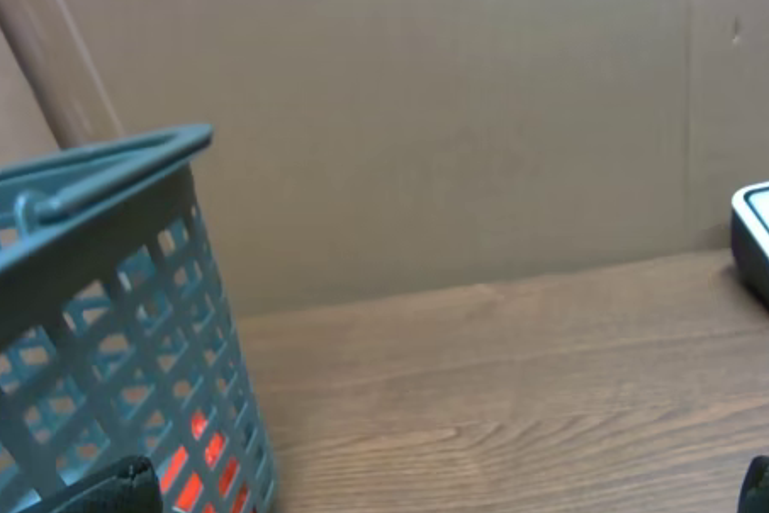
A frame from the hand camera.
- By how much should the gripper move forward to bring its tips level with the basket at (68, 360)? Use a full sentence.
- The approach depth from the fingertips to the basket at (68, 360) is about 10.6 centimeters.
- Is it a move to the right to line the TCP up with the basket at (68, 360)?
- No.
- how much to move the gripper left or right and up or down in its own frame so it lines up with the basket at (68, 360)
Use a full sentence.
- The sideways and vertical offset from the gripper's axis to the basket at (68, 360) is 14.2 centimeters left and 4.4 centimeters down.
